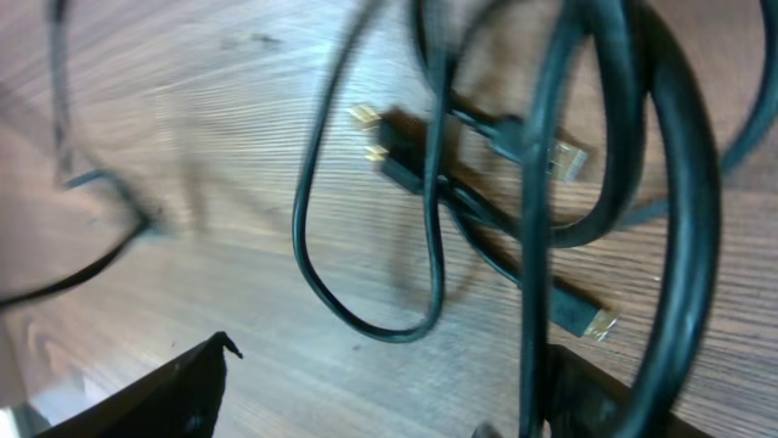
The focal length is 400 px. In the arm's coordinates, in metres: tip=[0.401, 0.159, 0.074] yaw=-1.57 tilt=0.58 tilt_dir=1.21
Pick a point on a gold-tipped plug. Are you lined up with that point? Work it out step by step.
Gold-tipped plug: at (605, 316)
Where the gripper would land: (489, 263)
Gap right in the image ≈ 0.044 m
Gap up in the image ≈ -0.012 m
Image right, in the arm's axes = (cos(yaw), sin(yaw)) = (cos(-1.57), sin(-1.57)) = (0.001, -1.000)
Image up, in the arm's axes = (-sin(yaw), cos(yaw)) = (1.000, 0.001)
Move = gap right × image right + gap up × image up = 0.044 × (0.001, -1.000) + (-0.012) × (1.000, 0.001) = (-0.012, -0.044) m
Goal = tip + move = (0.401, 0.159) + (-0.012, -0.044) = (0.389, 0.115) m
Distance to move = √((-0.012)² + (-0.044)²) = 0.046 m
Lined up (within 0.02 m)? 0.046 ≥ 0.02, so no
